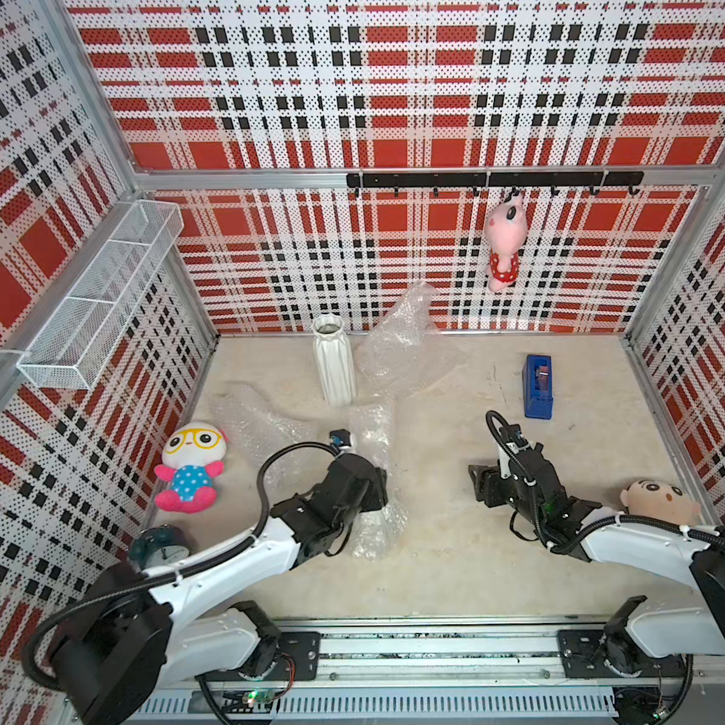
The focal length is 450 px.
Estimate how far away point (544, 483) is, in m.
0.67
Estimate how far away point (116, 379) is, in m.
0.88
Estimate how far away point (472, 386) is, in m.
1.13
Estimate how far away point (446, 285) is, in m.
1.18
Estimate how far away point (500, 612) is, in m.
0.80
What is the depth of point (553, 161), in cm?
91.4
